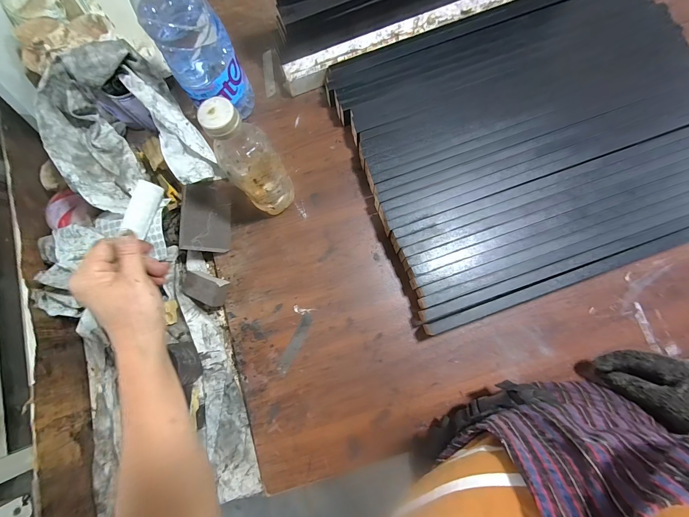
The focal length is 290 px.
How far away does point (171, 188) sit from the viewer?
52.0 centimetres

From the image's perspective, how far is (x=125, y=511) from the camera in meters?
0.258

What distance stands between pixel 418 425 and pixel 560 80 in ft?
1.950

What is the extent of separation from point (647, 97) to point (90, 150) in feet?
2.924

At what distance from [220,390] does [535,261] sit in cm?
51.1

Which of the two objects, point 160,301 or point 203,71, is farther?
point 203,71

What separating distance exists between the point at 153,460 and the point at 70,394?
0.917ft

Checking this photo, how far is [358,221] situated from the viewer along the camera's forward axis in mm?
490

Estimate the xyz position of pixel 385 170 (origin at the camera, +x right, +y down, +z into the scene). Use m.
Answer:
(0.065, -0.139, 0.468)

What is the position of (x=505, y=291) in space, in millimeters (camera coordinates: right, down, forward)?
(230, 47, 421)

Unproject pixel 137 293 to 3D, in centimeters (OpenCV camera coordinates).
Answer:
(-20.1, 3.4, 28.5)

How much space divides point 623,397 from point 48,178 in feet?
2.943

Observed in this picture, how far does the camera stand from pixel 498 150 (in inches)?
18.34

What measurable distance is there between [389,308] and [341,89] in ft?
1.209

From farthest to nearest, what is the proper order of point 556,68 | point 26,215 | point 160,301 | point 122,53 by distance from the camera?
point 556,68 → point 26,215 → point 122,53 → point 160,301

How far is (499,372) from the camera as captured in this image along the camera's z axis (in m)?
0.431

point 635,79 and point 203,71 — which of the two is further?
point 635,79

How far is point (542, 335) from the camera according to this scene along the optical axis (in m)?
0.434

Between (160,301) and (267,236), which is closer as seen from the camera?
(160,301)

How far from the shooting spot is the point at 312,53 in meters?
0.505

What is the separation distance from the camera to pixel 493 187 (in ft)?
1.469

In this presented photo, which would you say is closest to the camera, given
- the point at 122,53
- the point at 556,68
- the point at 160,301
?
the point at 160,301

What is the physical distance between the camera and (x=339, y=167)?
51.4 centimetres
